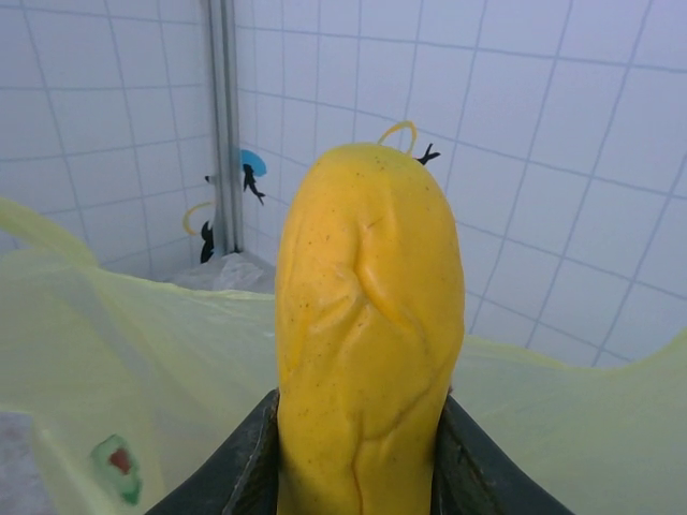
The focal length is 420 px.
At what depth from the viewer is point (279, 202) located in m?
0.703

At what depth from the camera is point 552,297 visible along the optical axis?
442 mm

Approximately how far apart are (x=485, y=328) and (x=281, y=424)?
1.533 feet

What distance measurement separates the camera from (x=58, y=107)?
0.538m

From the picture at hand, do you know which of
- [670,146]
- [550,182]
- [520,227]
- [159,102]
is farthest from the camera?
[159,102]

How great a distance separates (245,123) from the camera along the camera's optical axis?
698 mm

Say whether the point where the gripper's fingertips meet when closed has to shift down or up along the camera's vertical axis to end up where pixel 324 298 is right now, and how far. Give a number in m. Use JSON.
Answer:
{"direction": "up", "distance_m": 0.027}

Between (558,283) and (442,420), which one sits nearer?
(442,420)

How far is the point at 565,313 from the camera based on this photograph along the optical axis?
0.438 meters

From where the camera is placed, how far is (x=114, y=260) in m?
0.669

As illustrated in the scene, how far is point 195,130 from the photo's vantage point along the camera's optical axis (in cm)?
69.0

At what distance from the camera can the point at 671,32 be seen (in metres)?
0.319

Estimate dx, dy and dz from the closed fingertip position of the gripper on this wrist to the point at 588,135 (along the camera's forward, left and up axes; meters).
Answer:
(0.280, -0.215, 0.145)

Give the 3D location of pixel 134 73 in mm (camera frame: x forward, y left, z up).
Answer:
(589, 302, 262)

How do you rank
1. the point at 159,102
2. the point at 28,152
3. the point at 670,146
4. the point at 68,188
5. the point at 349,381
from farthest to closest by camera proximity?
the point at 159,102, the point at 68,188, the point at 28,152, the point at 670,146, the point at 349,381

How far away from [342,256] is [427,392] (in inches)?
1.18

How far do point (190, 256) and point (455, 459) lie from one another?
0.775 metres

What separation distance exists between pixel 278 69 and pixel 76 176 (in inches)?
12.73

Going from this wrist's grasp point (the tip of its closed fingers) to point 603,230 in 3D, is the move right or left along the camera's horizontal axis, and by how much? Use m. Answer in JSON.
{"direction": "right", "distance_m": 0.238}

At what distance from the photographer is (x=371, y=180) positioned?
0.253 ft

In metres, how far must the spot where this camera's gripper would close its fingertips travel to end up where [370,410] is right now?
0.022

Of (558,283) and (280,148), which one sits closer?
(558,283)

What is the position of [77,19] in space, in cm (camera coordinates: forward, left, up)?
(51.9, 33.7, 29.8)

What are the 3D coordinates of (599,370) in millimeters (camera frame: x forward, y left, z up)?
(430, -260, -116)

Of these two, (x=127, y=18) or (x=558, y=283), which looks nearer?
(x=558, y=283)

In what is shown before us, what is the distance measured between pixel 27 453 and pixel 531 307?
52.7 centimetres

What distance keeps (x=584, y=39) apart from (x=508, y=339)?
1.035 feet
